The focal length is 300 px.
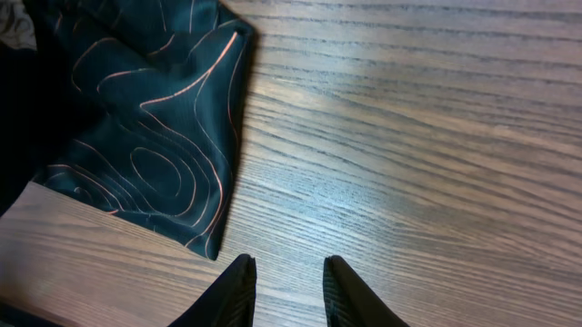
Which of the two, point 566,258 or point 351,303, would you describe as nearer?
point 351,303

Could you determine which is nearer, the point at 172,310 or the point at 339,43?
the point at 339,43

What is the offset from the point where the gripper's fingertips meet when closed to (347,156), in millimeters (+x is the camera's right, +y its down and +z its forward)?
(36, -38, 82)

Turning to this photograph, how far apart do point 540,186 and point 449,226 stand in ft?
0.164

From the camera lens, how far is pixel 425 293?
0.204 m

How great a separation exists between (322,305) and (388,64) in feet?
0.618

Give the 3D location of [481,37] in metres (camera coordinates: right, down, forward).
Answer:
(0.089, -0.057, 0.134)

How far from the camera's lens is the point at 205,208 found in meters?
0.220

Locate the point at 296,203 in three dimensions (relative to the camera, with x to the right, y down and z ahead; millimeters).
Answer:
(5, 28, 201)

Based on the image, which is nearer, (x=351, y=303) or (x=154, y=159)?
(x=351, y=303)

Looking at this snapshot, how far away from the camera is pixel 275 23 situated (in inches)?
6.12

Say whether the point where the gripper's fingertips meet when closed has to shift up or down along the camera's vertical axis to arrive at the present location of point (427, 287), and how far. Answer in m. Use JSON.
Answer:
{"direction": "down", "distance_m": 0.051}

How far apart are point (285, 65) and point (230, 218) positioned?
0.396 feet

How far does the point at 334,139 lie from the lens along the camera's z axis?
0.174 metres

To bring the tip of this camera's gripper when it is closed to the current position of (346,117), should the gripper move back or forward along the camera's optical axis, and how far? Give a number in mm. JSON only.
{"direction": "forward", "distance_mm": 72}

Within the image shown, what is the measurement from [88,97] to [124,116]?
0.028 meters

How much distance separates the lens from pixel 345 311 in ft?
0.210

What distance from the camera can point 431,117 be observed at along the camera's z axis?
0.506 feet

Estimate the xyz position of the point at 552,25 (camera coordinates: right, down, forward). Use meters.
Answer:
(0.113, -0.059, 0.125)

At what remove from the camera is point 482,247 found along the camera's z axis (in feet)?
0.583

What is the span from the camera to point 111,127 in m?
0.209

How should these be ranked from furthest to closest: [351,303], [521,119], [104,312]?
[104,312] > [521,119] > [351,303]

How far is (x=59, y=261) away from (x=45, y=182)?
4.38 inches

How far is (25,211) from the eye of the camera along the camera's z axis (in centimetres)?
29.3

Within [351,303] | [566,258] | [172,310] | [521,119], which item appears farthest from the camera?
[172,310]

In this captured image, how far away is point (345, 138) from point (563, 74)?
0.103 metres

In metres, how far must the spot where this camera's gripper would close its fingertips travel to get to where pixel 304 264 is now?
0.136
